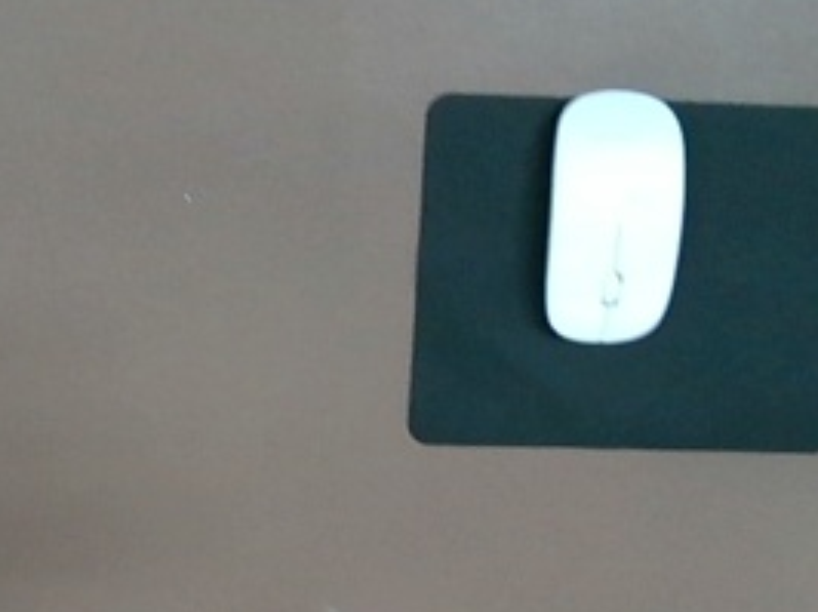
What is the true length of the mouse, not its size in pixels?
Options: 0.113 m | 0.026 m | 0.054 m
=> 0.113 m
How wide is the mouse, for grasping purposes?
Options: 0.058 m | 0.034 m
=> 0.058 m
